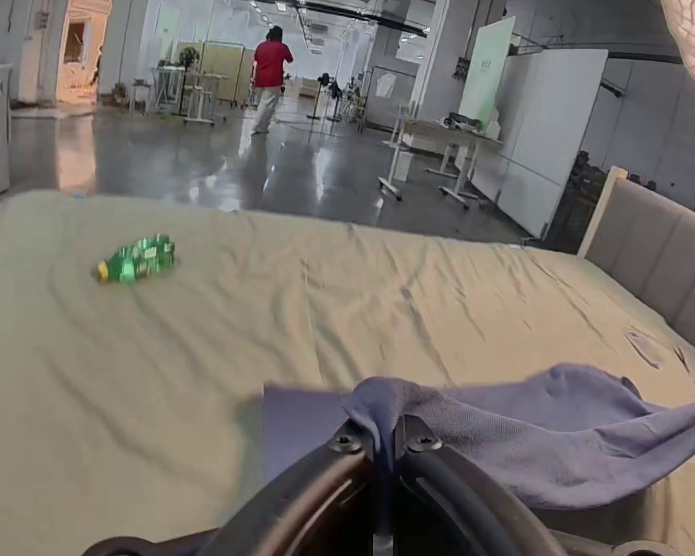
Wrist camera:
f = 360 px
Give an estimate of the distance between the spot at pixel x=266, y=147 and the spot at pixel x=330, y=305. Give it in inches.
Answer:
157
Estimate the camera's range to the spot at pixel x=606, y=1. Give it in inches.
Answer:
195
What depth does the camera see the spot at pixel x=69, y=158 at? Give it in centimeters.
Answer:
273
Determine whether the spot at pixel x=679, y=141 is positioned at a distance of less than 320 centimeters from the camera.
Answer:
no
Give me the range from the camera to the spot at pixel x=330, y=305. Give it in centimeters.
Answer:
66
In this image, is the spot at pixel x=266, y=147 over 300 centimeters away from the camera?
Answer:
yes
